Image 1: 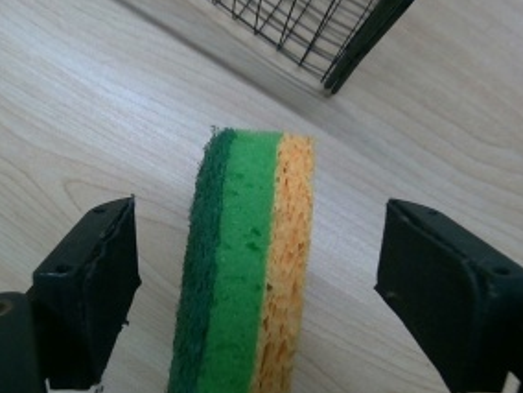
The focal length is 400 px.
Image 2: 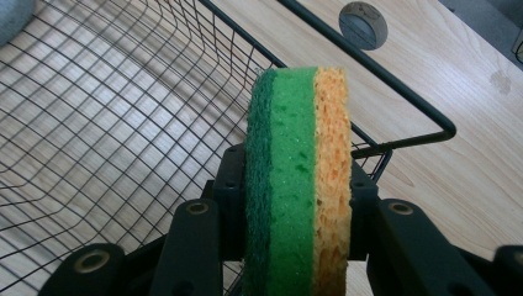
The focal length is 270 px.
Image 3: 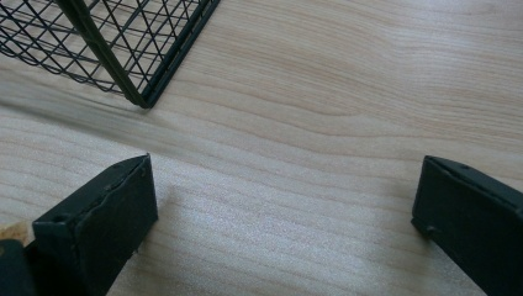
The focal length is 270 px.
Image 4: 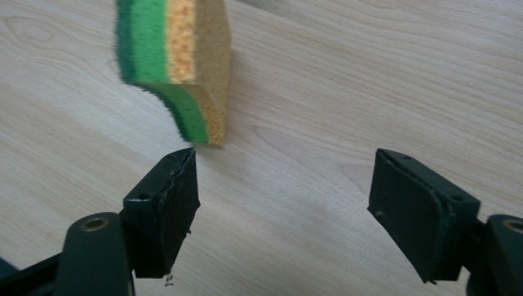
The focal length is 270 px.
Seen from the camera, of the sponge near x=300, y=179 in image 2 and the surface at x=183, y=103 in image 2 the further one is the surface at x=183, y=103 in image 2.
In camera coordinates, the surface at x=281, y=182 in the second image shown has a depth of 6.5 centimeters.
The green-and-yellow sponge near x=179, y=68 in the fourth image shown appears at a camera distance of 8.6 centimeters.
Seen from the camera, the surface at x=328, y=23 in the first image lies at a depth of 20.6 centimeters.
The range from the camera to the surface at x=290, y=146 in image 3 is 10.8 centimeters.
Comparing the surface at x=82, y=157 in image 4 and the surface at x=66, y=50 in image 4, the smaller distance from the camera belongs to the surface at x=82, y=157 in image 4.
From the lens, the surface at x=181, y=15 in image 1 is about 19.9 centimeters away.
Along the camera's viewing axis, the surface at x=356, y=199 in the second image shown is 7.6 centimeters out.
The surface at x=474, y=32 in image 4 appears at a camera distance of 18.9 centimeters.
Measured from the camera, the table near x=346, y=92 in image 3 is 12.0 centimeters away.
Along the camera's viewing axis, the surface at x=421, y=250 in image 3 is 9.0 centimeters out.
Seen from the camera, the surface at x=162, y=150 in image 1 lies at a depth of 18.9 centimeters.
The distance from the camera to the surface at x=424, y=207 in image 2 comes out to 22.2 centimeters.
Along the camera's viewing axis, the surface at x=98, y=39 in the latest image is 20.0 centimeters out.
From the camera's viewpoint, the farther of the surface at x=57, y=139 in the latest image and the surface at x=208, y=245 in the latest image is the surface at x=57, y=139 in the latest image.
